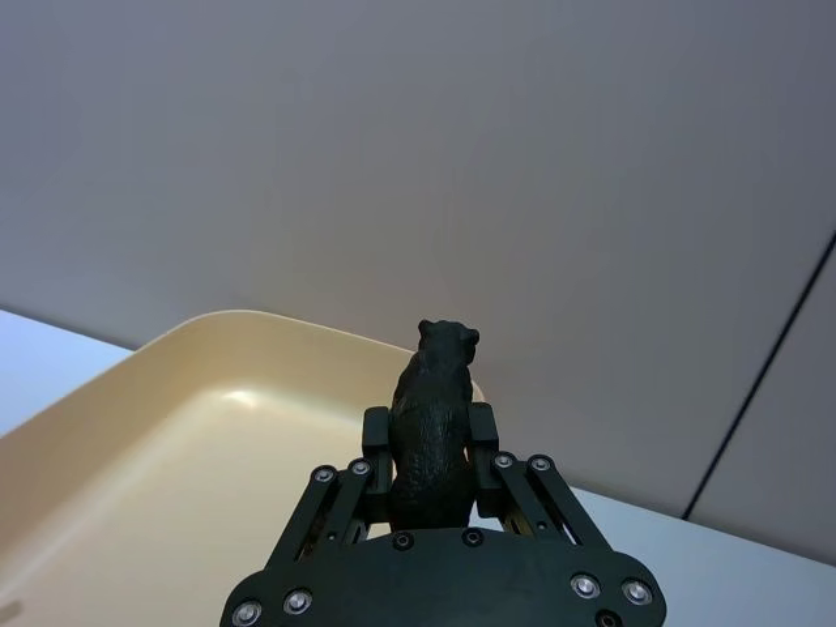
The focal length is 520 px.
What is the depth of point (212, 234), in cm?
41.0
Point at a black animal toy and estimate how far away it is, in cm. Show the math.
Pixel: (435, 397)
Opposite edges: (389, 425), (469, 426)
Size in the image = √((469 − 389)² + (426 − 425)²) = 80 px
True size ≈ 2.5 cm
Distance = focal length × true size ÷ size in the image = 520 × 2.5 ÷ 80 = 16.2 cm
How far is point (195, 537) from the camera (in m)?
0.332
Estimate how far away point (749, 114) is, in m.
0.272
